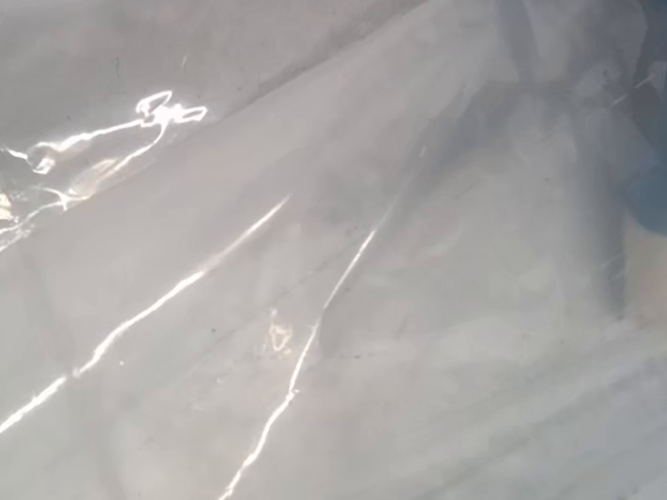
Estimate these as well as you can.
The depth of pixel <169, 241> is 21 centimeters.
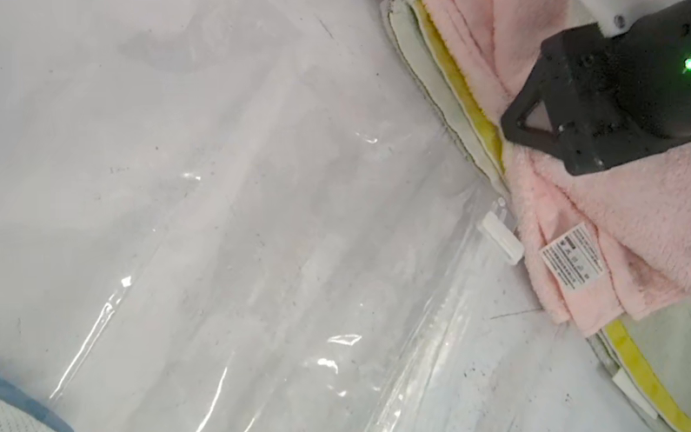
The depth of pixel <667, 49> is 29 centimeters.
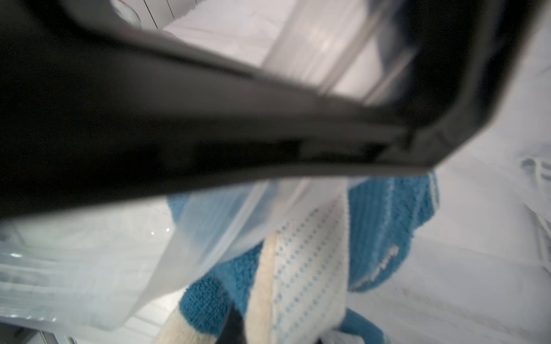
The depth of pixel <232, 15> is 46 centimeters.
